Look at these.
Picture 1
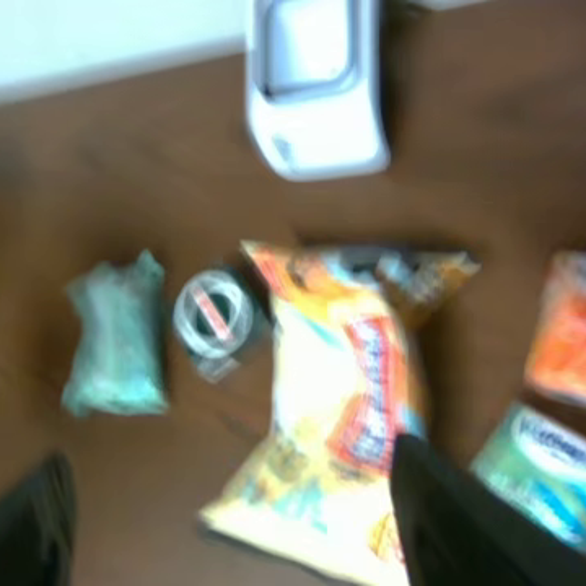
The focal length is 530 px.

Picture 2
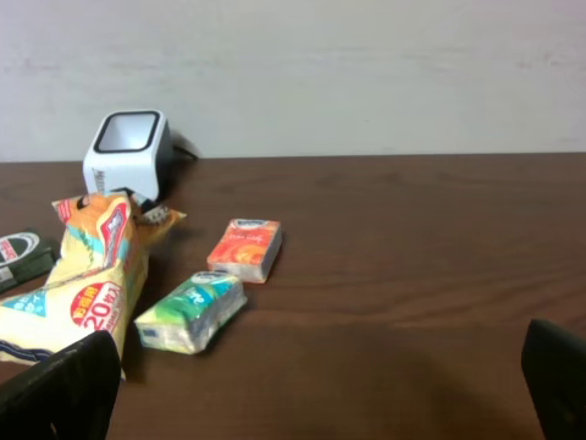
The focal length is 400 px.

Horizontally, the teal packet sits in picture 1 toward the right.
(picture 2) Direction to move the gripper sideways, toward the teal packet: left.
